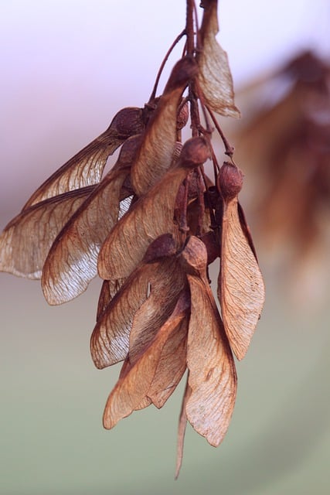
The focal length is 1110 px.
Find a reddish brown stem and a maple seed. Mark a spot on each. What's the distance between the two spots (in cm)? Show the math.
Reddish brown stem: pixel (164, 64), depth: about 19.4 cm
Maple seed: pixel (229, 181), depth: about 18.4 cm
Difference across the image: about 2.4 cm
Depth difference = 19.4 - 18.4 = 1.0 cm
Total distance = sqrt(difference across the image^2 + depth difference^2) = sqrt(2.4^2 + 1.0^2) = 2.6 cm
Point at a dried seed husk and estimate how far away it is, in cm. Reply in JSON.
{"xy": [206, 353], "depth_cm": 17.7}
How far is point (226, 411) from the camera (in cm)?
18.1
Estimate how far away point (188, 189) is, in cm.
18.7
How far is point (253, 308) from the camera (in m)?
0.182
